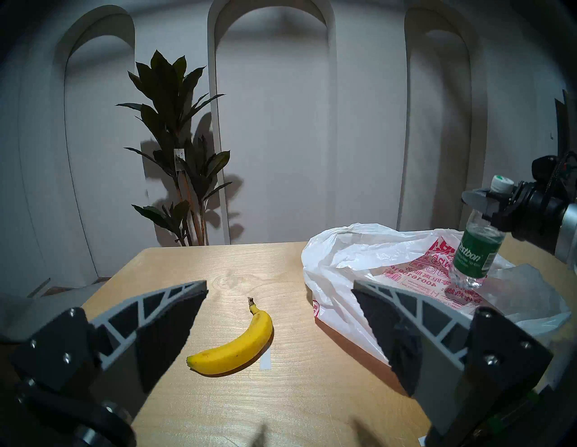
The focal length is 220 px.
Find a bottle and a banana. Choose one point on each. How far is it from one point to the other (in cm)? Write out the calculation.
Bottle: pixel (477, 250), depth ≈ 28.3 cm
Banana: pixel (237, 346), depth ≈ 25.7 cm
Gap across the image ≈ 35.9 cm
Depth gap = 28.3 − 25.7 = 2.6 cm
Distance = √(gap across the image² + depth gap²) = √(35.9² + 2.6²) = 36.0 cm
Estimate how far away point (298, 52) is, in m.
1.410
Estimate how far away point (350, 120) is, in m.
1.404
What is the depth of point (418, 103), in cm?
157.4
